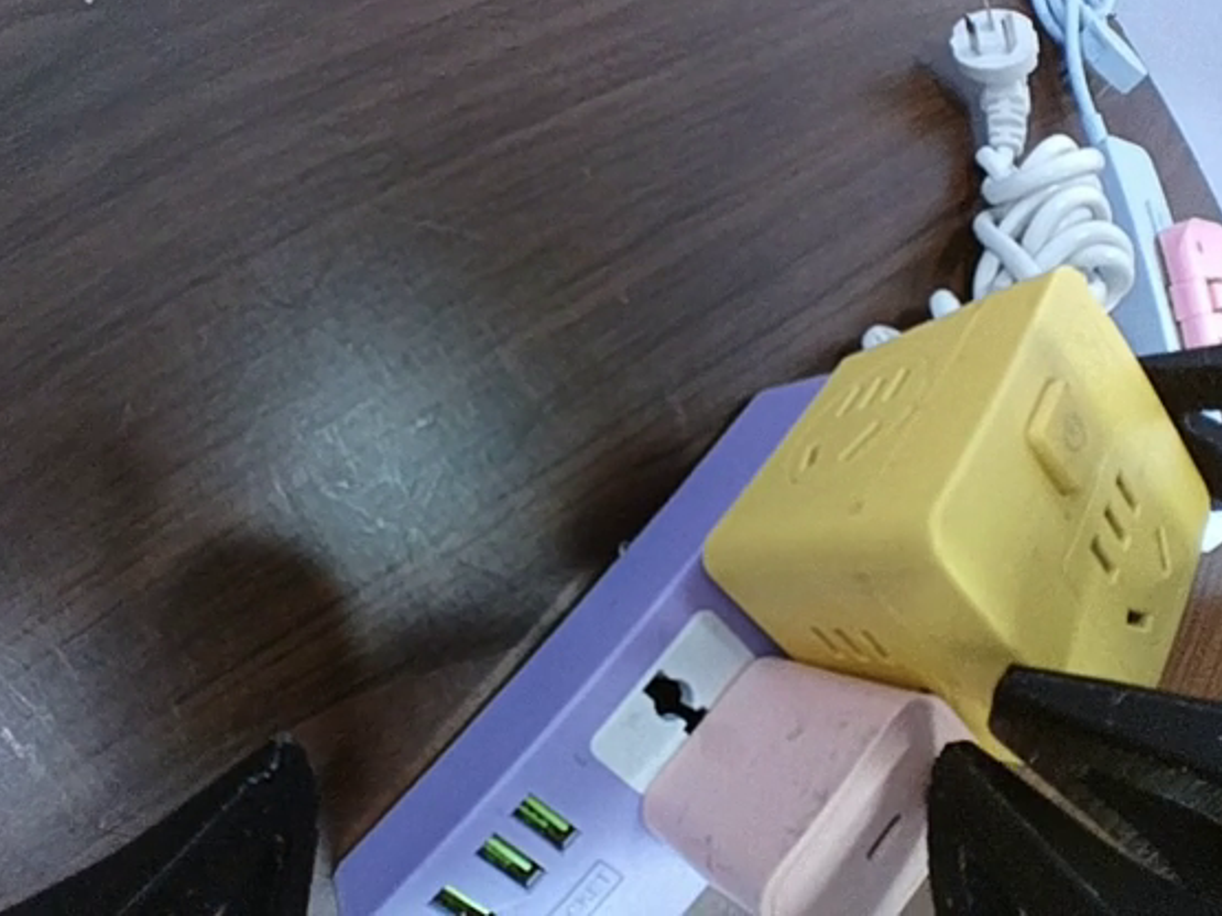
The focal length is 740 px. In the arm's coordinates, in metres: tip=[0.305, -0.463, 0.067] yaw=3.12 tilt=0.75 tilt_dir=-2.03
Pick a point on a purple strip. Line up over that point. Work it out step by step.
Purple strip: pixel (551, 740)
Going straight down, the gripper lands at: (561, 753)
Gap right in the picture: about -0.002 m
Gap up in the picture: about 0.002 m
Picture right, in the arm's axes = (cos(yaw), sin(yaw)) = (cos(3.12), sin(3.12)) = (-1.000, 0.022)
Picture up, in the arm's axes = (-sin(yaw), cos(yaw)) = (-0.022, -1.000)
Move = gap right * picture right + gap up * picture up = -0.002 * (-1.000, 0.022) + 0.002 * (-0.022, -1.000) = (0.002, -0.002) m
New position = tip + move = (0.305, -0.463) + (0.002, -0.002) = (0.307, -0.465) m
Distance to move = sqrt(0.002^2 + (-0.002)^2) = 0.003 m
Already lined up (within 0.02 m)? 0.003 < 0.02, so yes
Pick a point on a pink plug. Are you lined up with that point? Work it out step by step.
Pink plug: pixel (804, 811)
Going straight down, the gripper lands at: (561, 753)
Gap right in the picture: about 0.024 m
Gap up in the picture: about -0.003 m
Picture right, in the arm's axes = (cos(yaw), sin(yaw)) = (cos(3.12), sin(3.12)) = (-1.000, 0.022)
Picture up, in the arm's axes = (-sin(yaw), cos(yaw)) = (-0.022, -1.000)
Move = gap right * picture right + gap up * picture up = 0.024 * (-1.000, 0.022) + (-0.003) * (-0.022, -1.000) = (-0.024, 0.004) m
New position = tip + move = (0.305, -0.463) + (-0.024, 0.004) = (0.281, -0.459) m
Distance to move = sqrt((-0.024)^2 + 0.004^2) = 0.024 m
Lined up (within 0.02 m)? 0.024 >= 0.02, so no
